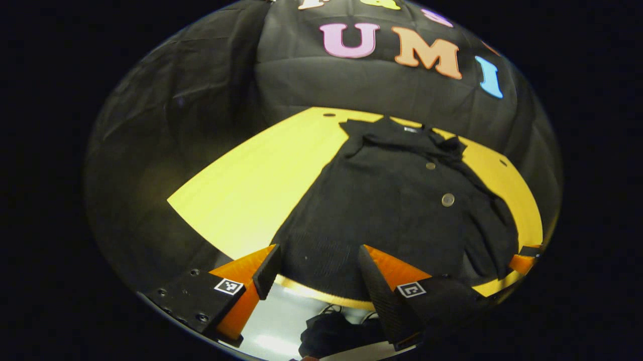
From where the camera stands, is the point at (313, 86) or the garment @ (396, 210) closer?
the garment @ (396, 210)
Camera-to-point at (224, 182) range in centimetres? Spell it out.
twenty-seven centimetres
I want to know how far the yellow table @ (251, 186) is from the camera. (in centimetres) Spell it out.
twenty-six centimetres
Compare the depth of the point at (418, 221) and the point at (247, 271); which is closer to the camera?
the point at (247, 271)
